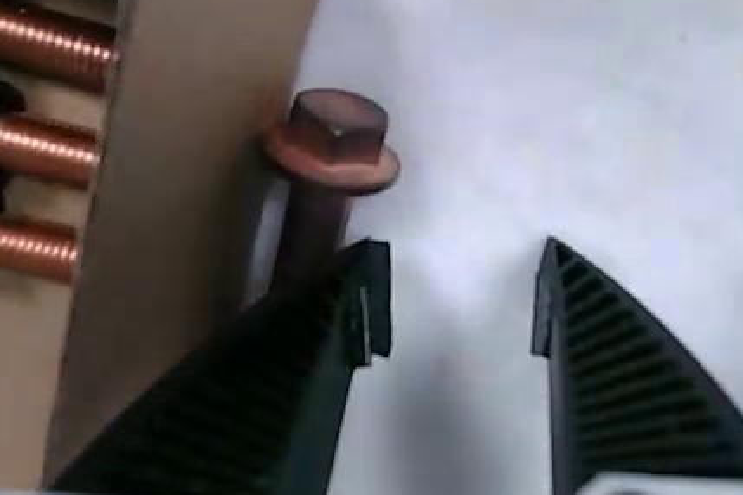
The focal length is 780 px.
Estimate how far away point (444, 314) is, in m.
0.134
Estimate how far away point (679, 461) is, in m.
0.084
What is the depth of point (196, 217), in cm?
11.1
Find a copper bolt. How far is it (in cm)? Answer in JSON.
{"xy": [323, 173], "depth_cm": 11.5}
